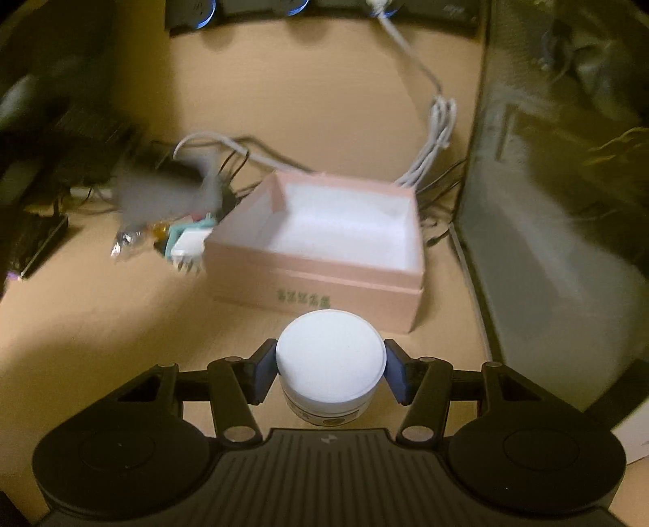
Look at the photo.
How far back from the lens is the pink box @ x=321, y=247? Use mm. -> It's roughly 377 millimetres from the lens.
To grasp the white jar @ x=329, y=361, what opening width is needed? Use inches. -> That'd be about 1.8 inches.
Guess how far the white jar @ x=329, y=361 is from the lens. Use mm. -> Close to 123 millimetres.
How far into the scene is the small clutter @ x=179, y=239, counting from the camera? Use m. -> I'd say 0.338 metres.
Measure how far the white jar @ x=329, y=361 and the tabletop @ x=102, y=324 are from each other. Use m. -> Roughly 0.276 metres.
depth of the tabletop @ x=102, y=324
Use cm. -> It's roughly 25.2 centimetres from the lens.
